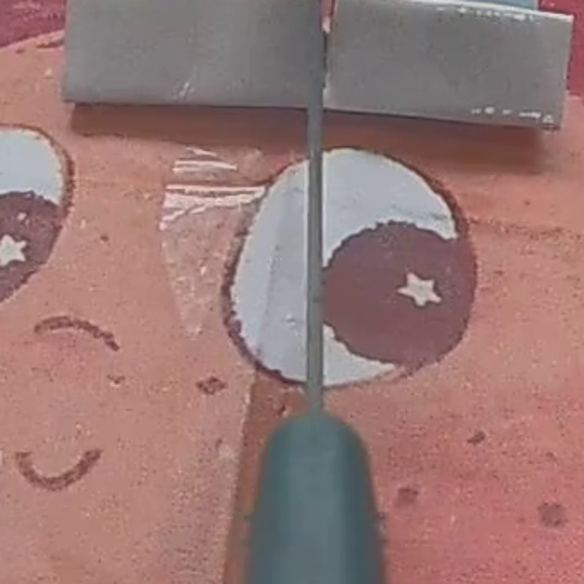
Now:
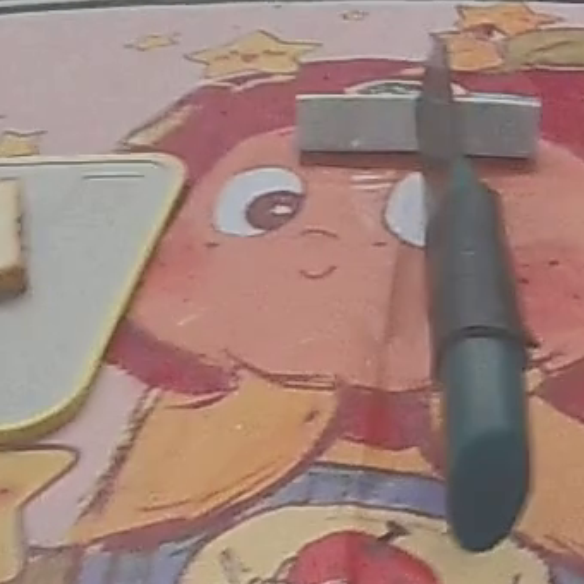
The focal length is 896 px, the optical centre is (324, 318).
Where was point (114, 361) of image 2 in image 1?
out of view
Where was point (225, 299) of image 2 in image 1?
out of view
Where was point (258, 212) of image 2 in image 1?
out of view
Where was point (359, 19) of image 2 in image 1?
out of view
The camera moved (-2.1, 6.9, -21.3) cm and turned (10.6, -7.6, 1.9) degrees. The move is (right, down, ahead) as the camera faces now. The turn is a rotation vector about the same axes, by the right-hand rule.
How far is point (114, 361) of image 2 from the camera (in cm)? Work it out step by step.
Same point in image 1: out of view, so can't triangulate
Depth: about 31.0 cm
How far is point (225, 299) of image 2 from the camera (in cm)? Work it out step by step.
Same point in image 1: out of view, so can't triangulate
Depth: about 33.6 cm
